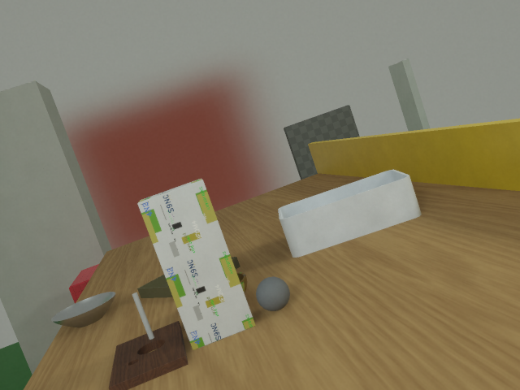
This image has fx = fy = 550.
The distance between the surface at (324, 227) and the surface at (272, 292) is 26 cm.
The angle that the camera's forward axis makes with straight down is 83°.
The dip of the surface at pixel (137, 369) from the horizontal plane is 0°.
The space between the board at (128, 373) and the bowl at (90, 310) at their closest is 19 cm.
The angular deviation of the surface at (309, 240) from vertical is 0°.
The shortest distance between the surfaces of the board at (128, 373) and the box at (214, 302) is 1 cm.
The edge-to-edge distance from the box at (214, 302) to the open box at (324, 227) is 23 cm.
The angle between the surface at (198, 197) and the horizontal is 90°.
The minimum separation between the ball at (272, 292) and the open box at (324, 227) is 20 cm.
